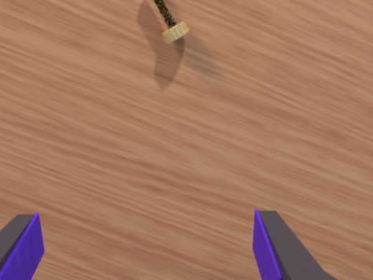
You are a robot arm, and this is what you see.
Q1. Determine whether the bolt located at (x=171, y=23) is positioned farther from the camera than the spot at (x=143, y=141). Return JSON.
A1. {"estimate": false}

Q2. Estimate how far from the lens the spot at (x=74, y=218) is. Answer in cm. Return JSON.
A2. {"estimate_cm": 26.9}

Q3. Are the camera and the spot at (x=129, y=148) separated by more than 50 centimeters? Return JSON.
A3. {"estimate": false}

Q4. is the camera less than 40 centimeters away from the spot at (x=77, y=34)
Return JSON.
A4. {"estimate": true}

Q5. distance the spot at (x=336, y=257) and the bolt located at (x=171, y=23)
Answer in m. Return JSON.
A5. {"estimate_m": 0.190}

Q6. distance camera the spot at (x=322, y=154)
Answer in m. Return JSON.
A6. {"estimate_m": 0.256}

